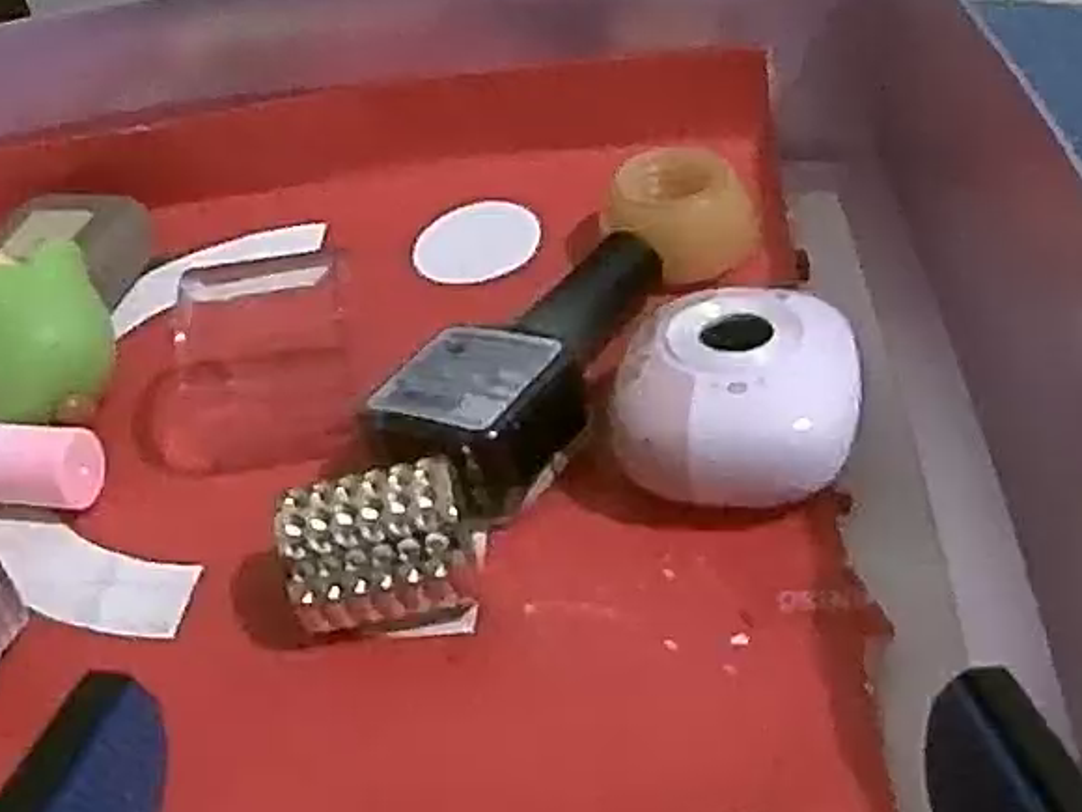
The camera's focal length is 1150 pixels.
If the items were listed from top to bottom as they appear in the image, would the green frog toy come after the studded gold cylinder seen at (366, 551)?
=> no
From the viewpoint of someone looking back toward the camera, is the studded gold cylinder seen at (366, 551) right of the green frog toy?
=> no
Should the camera pan left to bring the studded gold cylinder seen at (366, 551) to the centre of the shot?
=> yes
Is the strip of image to the left of the white-pink oval case seen at (735, 396) wider than the strip to its right?
=> yes
To widen the gap between the green frog toy and the black nail polish by nudging only the black nail polish, which side of the black nail polish do you touch, right or left, in the camera's view?
=> left
